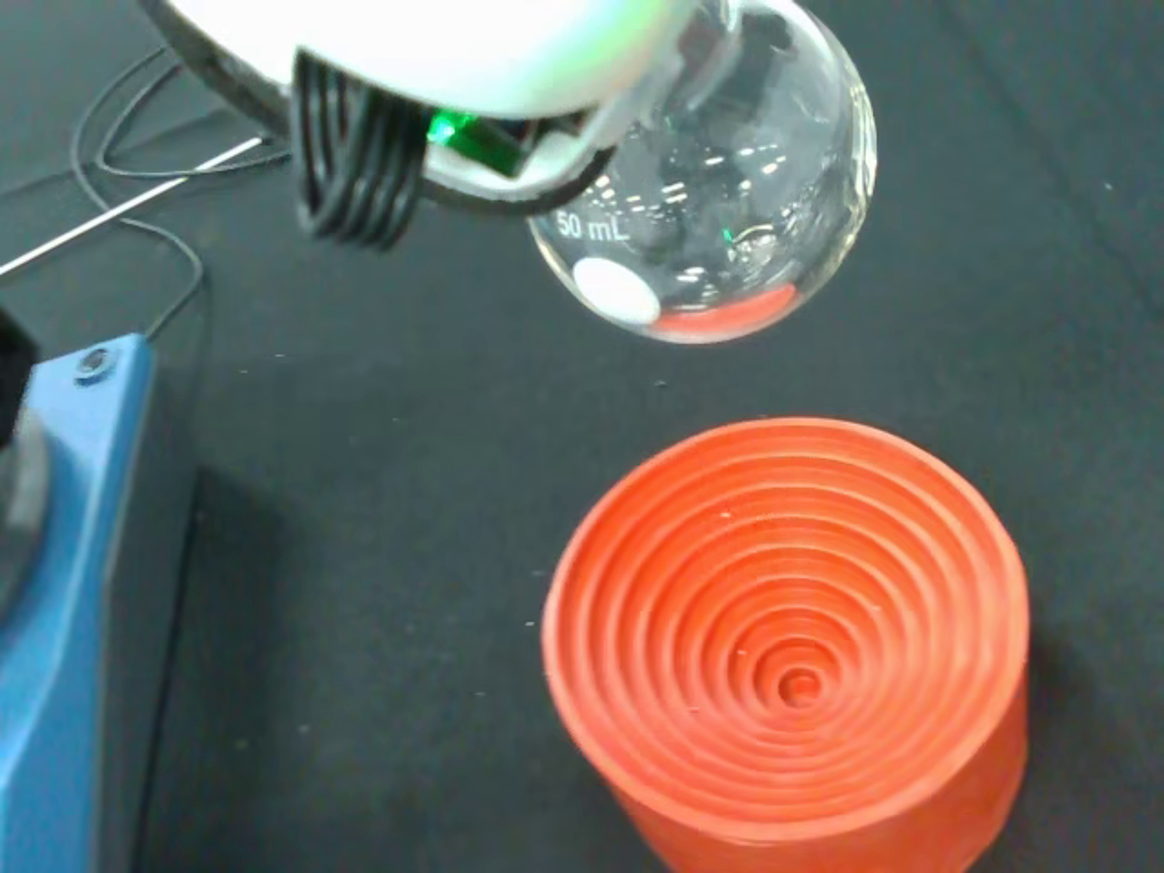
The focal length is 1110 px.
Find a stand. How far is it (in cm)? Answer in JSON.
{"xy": [792, 655], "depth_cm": 25.8}
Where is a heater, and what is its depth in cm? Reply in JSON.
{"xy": [73, 599], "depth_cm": 27.2}
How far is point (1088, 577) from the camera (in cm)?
26.6
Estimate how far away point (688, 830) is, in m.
0.21
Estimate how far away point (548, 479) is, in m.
0.33
